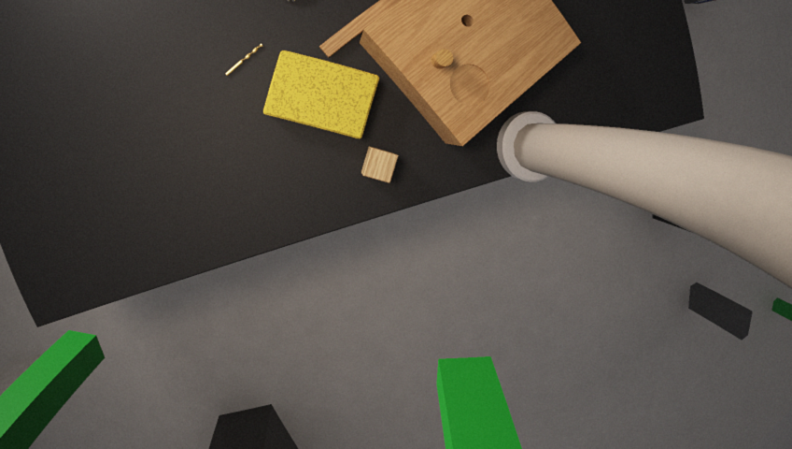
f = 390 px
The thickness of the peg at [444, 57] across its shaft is 18 mm.
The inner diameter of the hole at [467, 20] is 14 mm.
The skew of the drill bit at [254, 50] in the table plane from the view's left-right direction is 38 degrees.
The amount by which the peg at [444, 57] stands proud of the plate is 20 mm.
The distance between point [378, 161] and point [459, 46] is 153 mm.
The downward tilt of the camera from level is 73 degrees.
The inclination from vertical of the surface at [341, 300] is 90 degrees.
